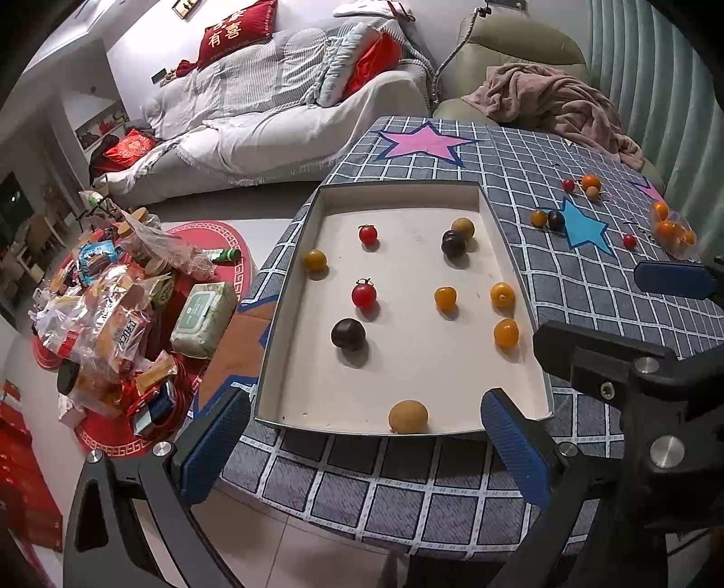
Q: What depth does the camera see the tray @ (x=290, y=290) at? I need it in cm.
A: 25.2
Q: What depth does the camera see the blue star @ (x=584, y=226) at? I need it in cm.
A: 29.4
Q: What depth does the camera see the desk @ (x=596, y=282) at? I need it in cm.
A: 24.1
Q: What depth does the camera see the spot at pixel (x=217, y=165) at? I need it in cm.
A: 116.4
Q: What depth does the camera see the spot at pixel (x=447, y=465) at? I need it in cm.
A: 17.1
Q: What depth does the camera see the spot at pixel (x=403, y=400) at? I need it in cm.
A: 18.6
